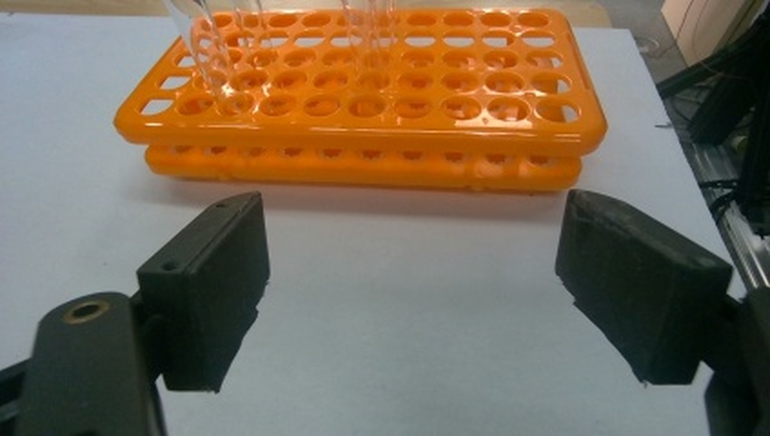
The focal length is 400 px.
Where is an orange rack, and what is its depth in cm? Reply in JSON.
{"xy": [476, 117], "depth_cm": 18.6}
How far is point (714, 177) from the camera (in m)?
1.127
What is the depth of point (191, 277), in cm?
6.6
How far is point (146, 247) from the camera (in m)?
0.209
